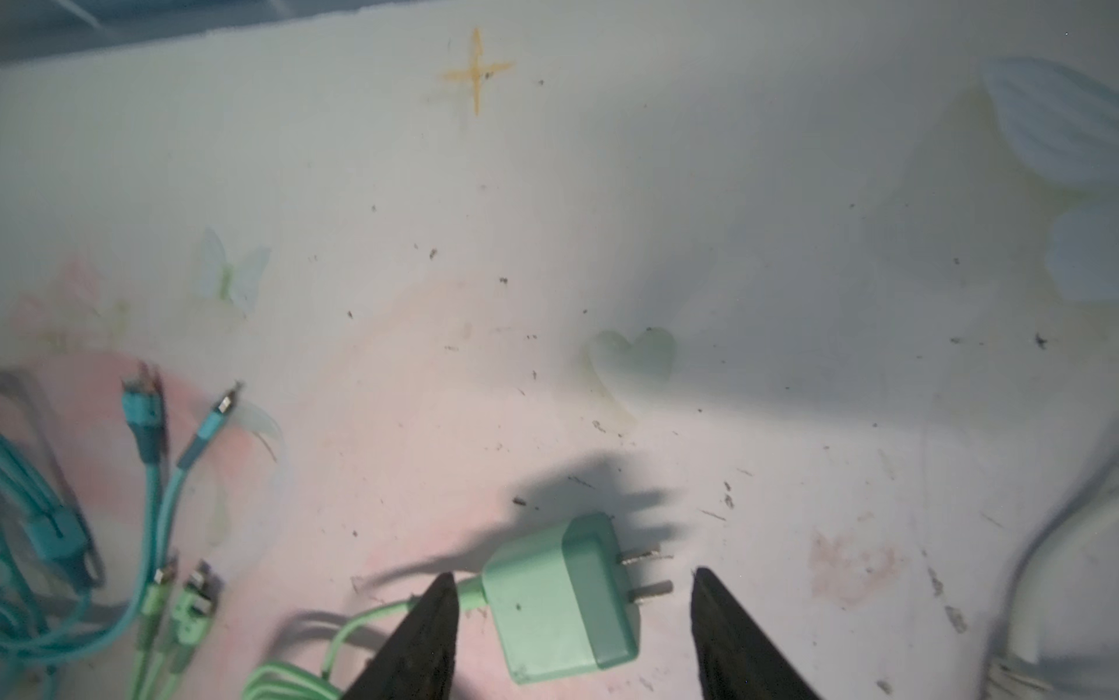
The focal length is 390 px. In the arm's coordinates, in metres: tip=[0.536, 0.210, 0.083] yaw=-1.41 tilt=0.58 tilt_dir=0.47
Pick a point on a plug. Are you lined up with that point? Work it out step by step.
Plug: pixel (563, 599)
Going straight down, the gripper lands at: (587, 537)
Gap right in the picture ≈ -0.008 m
Gap up in the picture ≈ -0.019 m
Picture right, in the arm's axes = (cos(yaw), sin(yaw)) = (cos(-1.41), sin(-1.41)) = (0.160, -0.987)
Picture up, in the arm's axes = (-sin(yaw), cos(yaw)) = (0.987, 0.160)
Move = gap right · picture right + gap up · picture up = -0.008 · (0.160, -0.987) + (-0.019) · (0.987, 0.160) = (-0.020, 0.005) m
Goal = tip + move = (0.536, 0.210) + (-0.020, 0.005) = (0.516, 0.215) m
Length of the move = √((-0.020)² + 0.005²) = 0.021 m
Lined up (within 0.02 m)? 0.021 ≥ 0.02, so no
